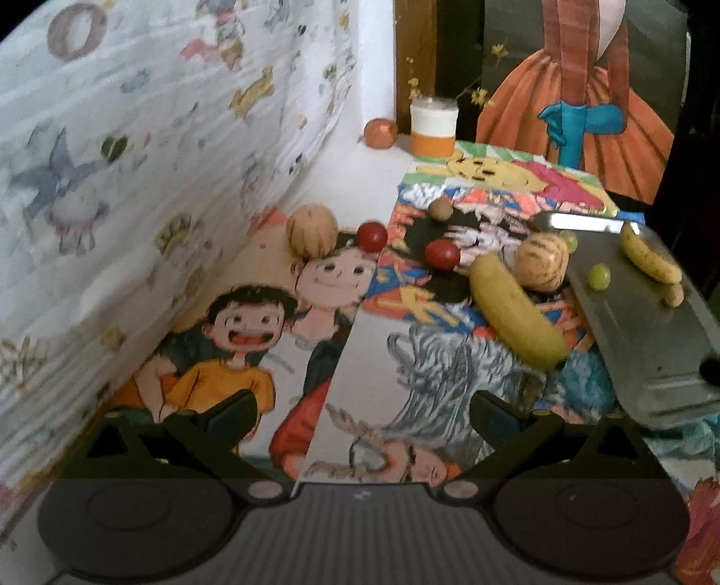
If the only one of the striped round fruit at pixel x=540, y=261 and the orange-red fruit at pixel x=380, y=133 left unmoved is the one nearest the lens, is the striped round fruit at pixel x=540, y=261 left unmoved?
=> yes
Sliding a ruler held flat across the picture from its top edge downward, which of the orange-red fruit at pixel x=380, y=133 or the striped round fruit at pixel x=540, y=261 does the ruler reach first?
=> the orange-red fruit
Which side of the white-and-orange cup, left or right from the camera's view, is nearer to the tan round fruit at pixel x=312, y=229 for a hand to reach in?
=> left
If the arm must stay on the far side of the white-and-orange cup from the tan round fruit at pixel x=312, y=229, which side of the white-and-orange cup should it be on, right or left?
=> right
To get the orange-red fruit at pixel x=380, y=133 sharp after focusing on the tan round fruit at pixel x=312, y=229, would the focus have to move closer in?
=> no
